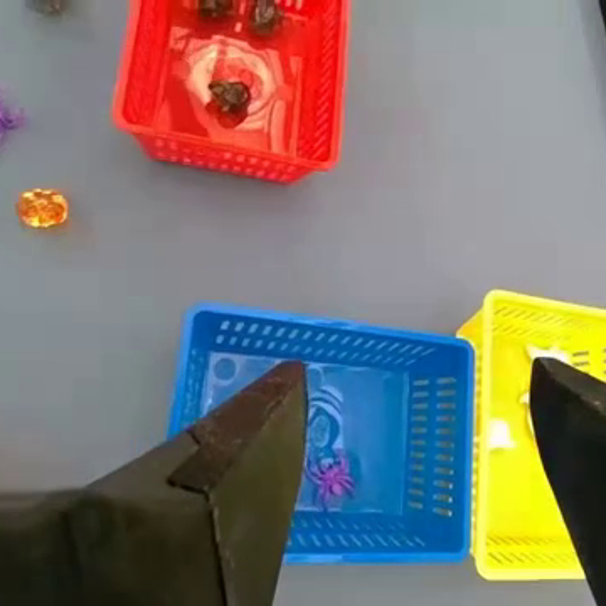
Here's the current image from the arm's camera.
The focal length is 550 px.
Are my finger tips less than 0.41m off from the blue basket located at (337, 388)? (Y/N) -> Y
